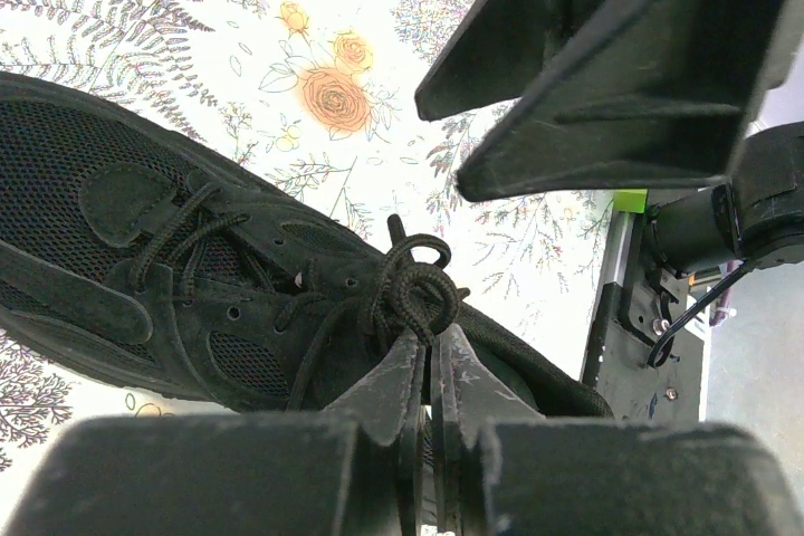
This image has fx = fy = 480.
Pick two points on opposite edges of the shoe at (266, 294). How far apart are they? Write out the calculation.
Real span ~ 8.0 cm
Endpoints: (223, 403), (303, 204)
Span in the image = sqrt((303 - 223)**2 + (403 - 204)**2) = 214 px
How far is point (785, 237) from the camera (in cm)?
31.2
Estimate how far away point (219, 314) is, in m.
0.150
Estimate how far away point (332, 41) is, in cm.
30.0
